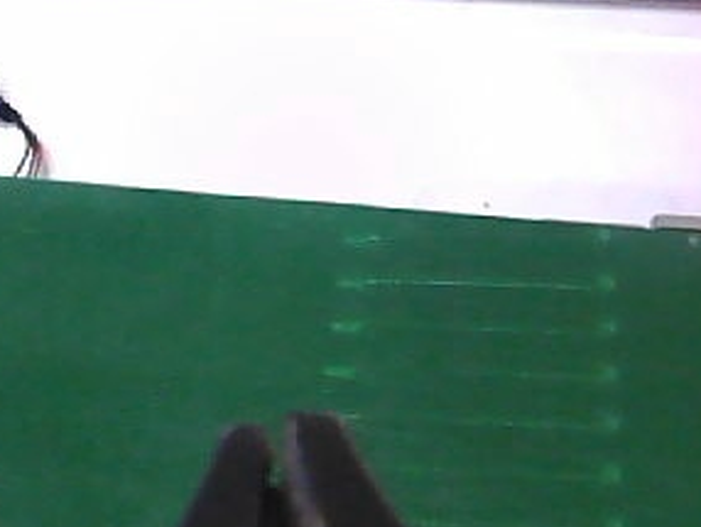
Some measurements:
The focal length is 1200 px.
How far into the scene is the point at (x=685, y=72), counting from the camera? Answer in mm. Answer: roughly 497 mm
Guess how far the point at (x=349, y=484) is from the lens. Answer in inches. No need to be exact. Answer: roughly 4 in
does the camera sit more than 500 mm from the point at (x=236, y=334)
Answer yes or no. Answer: no
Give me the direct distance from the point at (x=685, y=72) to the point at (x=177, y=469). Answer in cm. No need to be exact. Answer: roughly 28 cm
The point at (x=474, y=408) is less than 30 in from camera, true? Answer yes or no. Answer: yes
